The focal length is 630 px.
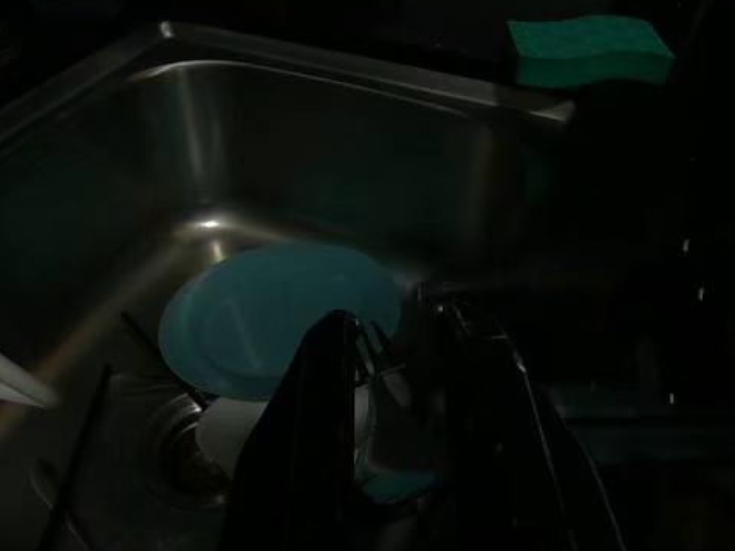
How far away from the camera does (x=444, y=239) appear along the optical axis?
56.7 centimetres

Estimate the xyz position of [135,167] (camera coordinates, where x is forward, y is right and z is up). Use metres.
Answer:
(0.545, -0.205, 0.095)

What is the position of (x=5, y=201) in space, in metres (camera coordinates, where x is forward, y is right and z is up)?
(0.445, -0.264, 0.054)

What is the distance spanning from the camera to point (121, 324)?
1.820ft

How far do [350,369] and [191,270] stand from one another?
0.535 m

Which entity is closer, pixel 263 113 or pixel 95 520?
pixel 95 520

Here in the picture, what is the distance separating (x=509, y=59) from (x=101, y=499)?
0.447 m

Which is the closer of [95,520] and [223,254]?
[95,520]

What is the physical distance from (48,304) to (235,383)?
167 millimetres

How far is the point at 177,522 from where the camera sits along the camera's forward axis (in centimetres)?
44.9

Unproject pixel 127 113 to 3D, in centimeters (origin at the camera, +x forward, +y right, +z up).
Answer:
(52.1, -20.4, 13.7)

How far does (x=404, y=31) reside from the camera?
1.755 ft

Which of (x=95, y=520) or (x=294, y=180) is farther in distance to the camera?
(x=294, y=180)

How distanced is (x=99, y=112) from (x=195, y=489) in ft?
1.011

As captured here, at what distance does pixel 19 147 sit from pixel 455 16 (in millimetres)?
379

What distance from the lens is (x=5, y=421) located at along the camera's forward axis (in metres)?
0.471

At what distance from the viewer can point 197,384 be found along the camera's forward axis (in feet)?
1.621

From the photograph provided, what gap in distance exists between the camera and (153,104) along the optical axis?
534 mm

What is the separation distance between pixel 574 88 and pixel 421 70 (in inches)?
4.79

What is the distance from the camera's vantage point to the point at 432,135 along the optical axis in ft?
1.687

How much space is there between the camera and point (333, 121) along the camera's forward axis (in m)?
0.541
